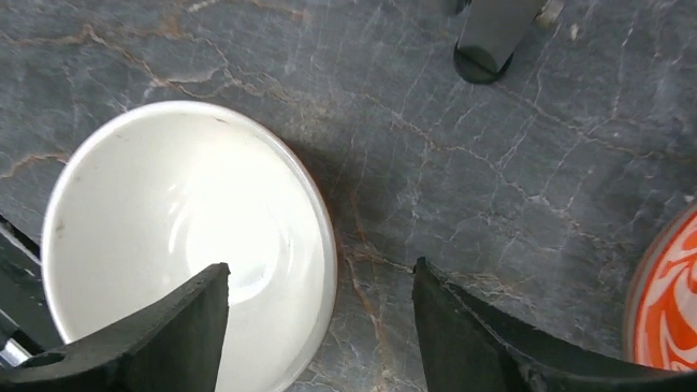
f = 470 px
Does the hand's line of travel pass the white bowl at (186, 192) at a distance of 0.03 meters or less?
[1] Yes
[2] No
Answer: 2
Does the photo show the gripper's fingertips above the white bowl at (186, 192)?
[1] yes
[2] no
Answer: 2
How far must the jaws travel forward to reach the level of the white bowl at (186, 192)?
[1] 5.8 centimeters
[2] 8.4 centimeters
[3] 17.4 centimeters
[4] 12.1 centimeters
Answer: 1
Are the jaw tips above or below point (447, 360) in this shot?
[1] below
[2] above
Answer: 2
